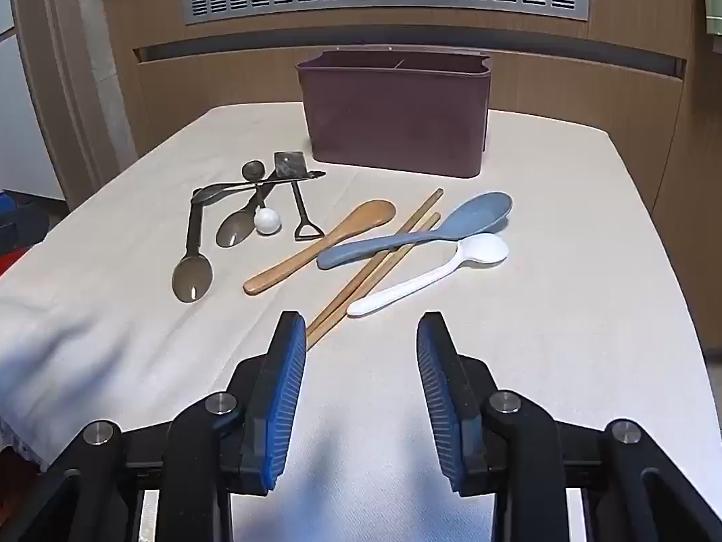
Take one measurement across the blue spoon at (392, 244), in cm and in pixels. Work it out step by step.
Physical span ~ 15.4 cm
Endpoints: (323, 269), (512, 202)
Apparent span = sqrt((512 - 323)**2 + (269 - 202)**2) = 201 px
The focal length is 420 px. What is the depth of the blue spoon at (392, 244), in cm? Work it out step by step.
Depth = focal length * physical span / apparent span = 420 * 15.4 / 201 = 32.2 cm
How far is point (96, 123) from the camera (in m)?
0.644
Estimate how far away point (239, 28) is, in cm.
56.6
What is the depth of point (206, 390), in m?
0.211
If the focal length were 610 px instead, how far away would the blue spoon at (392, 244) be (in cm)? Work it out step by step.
Depth = focal length * physical span / apparent span = 610 * 15.4 / 201 = 46.7 cm
